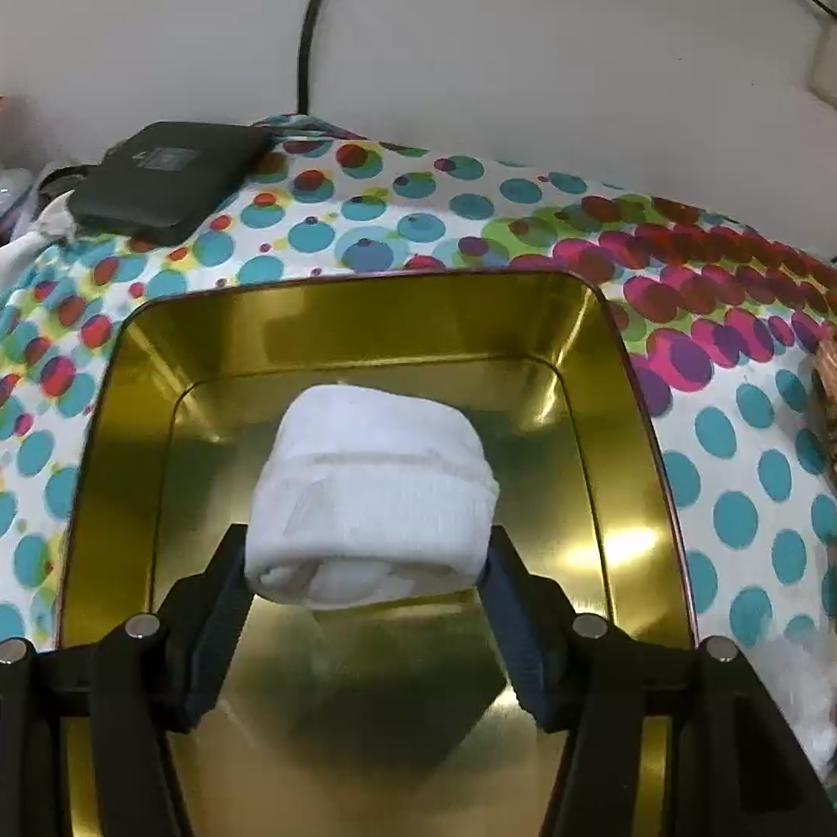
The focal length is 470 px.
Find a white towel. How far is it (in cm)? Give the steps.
Position in the image: (374, 495)
Edge pixels: (257, 483), (490, 526)
Size in the image = sqrt((490 - 257)^2 + (526 - 483)^2) = 237 px
Physical size: about 5.4 cm
Distance from the camera = focal length * physical size / size in the image = 470 * 5.4 / 237 = 10.7 cm
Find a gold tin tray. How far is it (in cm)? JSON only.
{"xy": [370, 741], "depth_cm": 11.8}
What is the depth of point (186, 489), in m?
0.162
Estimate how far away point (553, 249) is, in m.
0.213
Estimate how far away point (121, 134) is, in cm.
29.6
